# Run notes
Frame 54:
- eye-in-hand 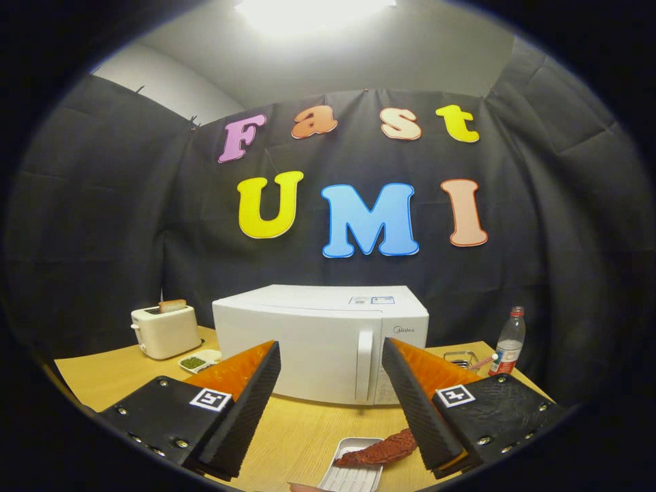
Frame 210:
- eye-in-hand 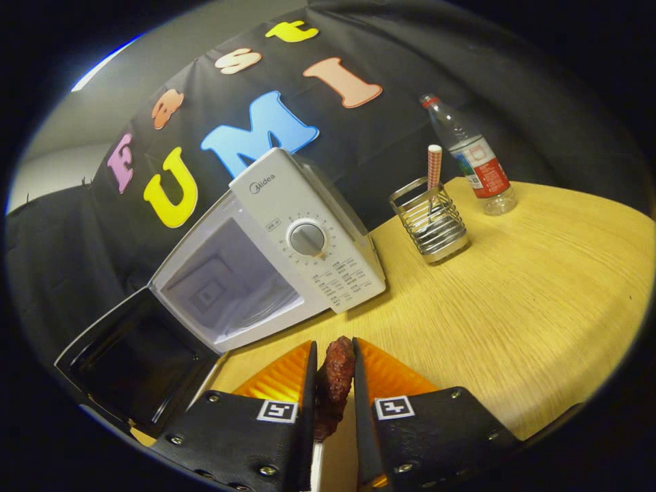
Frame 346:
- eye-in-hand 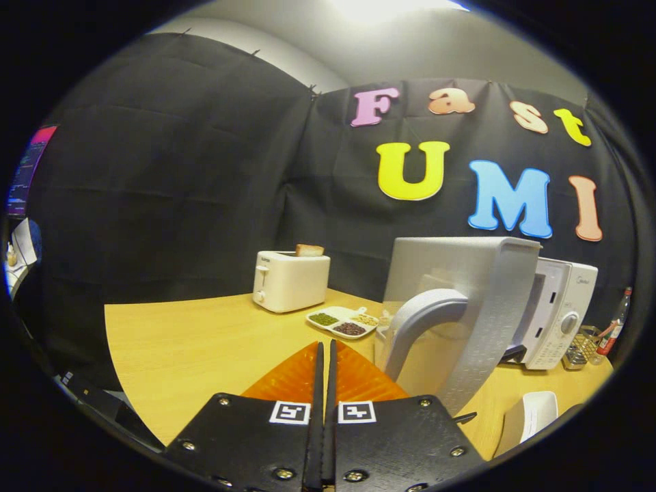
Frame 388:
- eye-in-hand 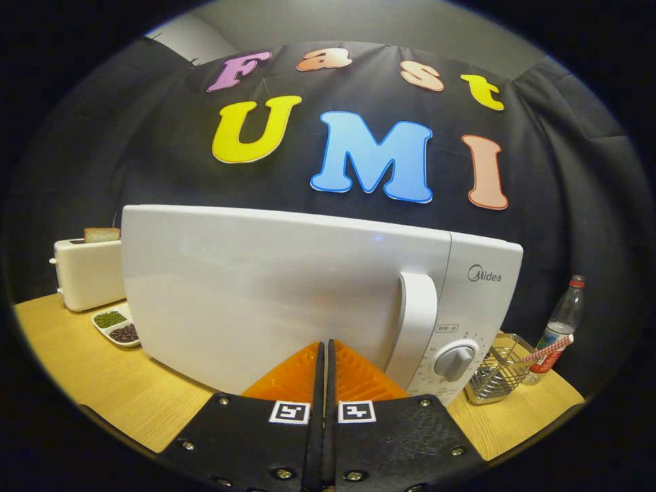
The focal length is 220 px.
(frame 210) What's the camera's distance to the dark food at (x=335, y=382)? Approximately 9.4 cm.
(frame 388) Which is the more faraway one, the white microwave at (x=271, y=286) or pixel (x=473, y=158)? I think pixel (x=473, y=158).
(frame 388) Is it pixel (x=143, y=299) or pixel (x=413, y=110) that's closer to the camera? Pixel (x=143, y=299) is closer to the camera.
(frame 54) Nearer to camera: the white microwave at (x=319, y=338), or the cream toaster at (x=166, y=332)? It's the white microwave.
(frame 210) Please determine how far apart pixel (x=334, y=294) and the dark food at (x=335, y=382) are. Best guess: 16.4 cm.
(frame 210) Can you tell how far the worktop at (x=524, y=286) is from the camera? Close to 12.7 cm.
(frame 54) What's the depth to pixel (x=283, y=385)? Depth: 32.6 cm.
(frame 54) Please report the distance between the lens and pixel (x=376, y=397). That's 28.1 cm.
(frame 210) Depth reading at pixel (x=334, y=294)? About 25.7 cm.
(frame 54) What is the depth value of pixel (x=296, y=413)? Looks like 28.6 cm.
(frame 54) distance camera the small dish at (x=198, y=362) That's 42.5 cm.
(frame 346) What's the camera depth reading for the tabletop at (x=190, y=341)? Approximately 29.6 cm.
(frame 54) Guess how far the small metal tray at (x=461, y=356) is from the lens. 43.5 cm from the camera.
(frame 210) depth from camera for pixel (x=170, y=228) Roughly 70.7 cm.
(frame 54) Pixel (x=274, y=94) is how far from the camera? Close to 179.3 cm.
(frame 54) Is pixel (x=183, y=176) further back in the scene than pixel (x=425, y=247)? Yes.
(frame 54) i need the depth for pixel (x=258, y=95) The camera is 180.1 cm from pixel (x=258, y=95).
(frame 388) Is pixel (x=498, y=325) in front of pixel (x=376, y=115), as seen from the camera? Yes.
